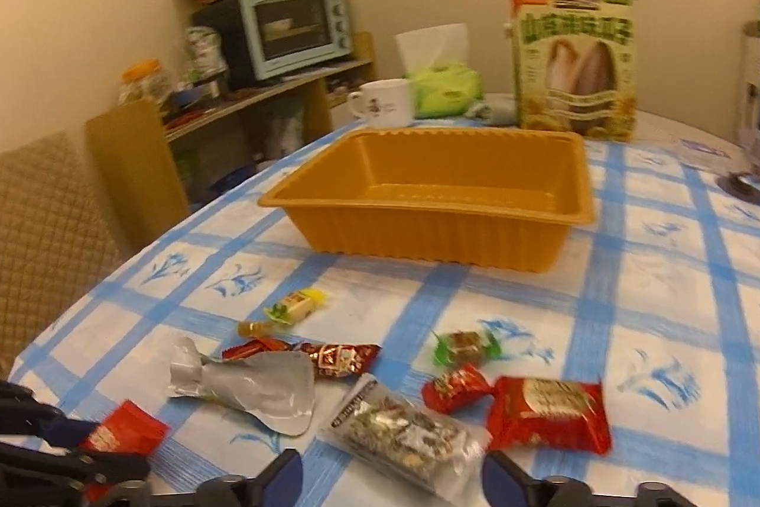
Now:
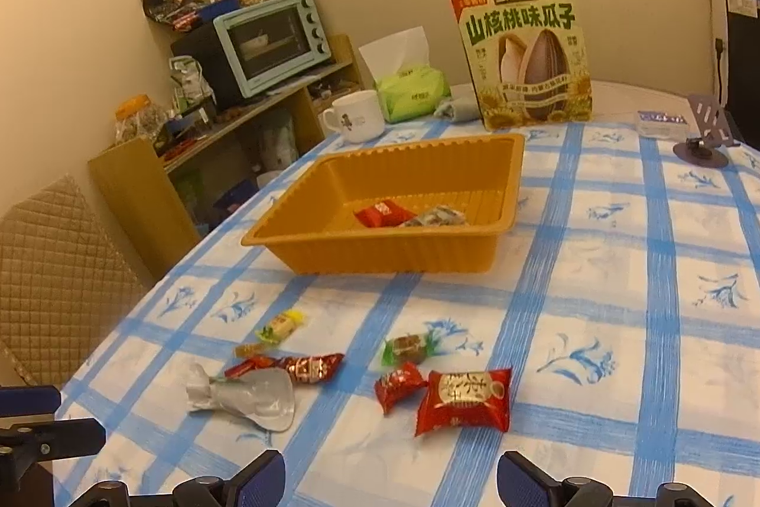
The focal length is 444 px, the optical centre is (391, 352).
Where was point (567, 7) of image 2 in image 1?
[625, 23]
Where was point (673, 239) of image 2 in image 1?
[731, 266]
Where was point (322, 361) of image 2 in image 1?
[355, 351]
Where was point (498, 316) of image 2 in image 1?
[566, 322]
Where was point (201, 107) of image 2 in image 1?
[213, 81]
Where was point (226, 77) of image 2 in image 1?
[242, 56]
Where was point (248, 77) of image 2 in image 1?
[266, 58]
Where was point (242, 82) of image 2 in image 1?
[258, 63]
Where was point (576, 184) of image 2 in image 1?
[627, 198]
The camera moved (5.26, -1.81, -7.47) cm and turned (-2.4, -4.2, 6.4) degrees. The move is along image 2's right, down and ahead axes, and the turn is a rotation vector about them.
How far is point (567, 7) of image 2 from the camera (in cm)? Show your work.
In image 1: (625, 23)
Lens distortion: too large to triangulate
Depth ≈ 46.7 cm
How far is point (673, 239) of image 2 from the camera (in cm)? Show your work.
In image 1: (731, 266)
Lens distortion: too large to triangulate
Depth ≈ 37.0 cm
